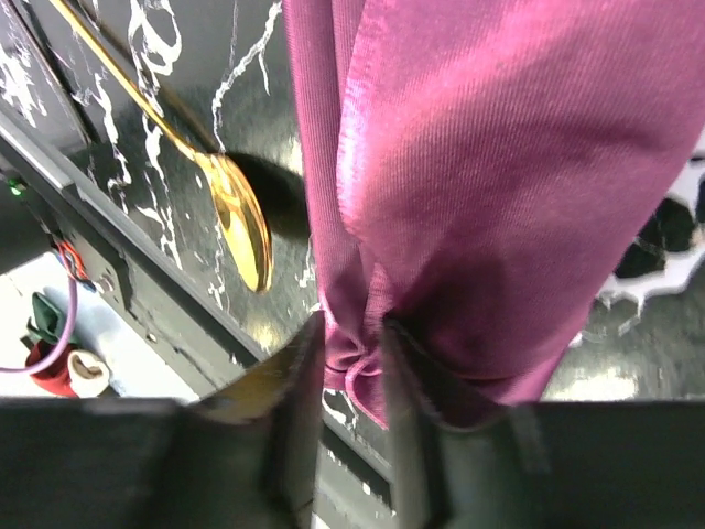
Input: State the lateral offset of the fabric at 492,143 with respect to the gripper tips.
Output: About 2.9 cm right.
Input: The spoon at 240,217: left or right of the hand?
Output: Left.
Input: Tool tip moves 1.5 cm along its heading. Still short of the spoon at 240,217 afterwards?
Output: Yes.
